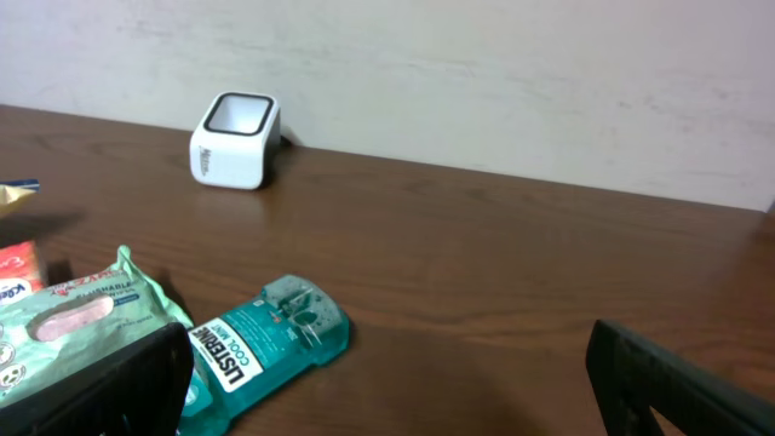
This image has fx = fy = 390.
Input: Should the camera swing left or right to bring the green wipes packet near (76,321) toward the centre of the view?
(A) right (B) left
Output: B
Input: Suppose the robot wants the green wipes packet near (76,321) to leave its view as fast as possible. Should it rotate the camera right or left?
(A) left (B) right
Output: B
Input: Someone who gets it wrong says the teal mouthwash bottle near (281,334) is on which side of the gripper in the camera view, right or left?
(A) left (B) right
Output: B
